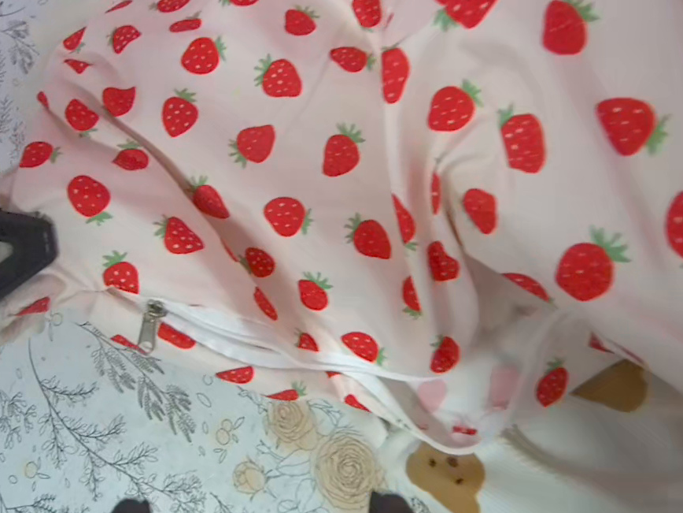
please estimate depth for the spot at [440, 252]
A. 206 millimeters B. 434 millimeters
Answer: A. 206 millimeters
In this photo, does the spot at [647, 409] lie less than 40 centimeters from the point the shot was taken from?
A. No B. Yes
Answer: B. Yes
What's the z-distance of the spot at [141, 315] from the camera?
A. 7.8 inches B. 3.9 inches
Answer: A. 7.8 inches
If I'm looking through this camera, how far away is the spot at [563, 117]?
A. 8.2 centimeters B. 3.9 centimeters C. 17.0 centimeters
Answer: C. 17.0 centimeters
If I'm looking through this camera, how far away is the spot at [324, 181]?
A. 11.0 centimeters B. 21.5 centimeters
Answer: B. 21.5 centimeters
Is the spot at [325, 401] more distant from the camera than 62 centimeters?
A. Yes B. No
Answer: B. No
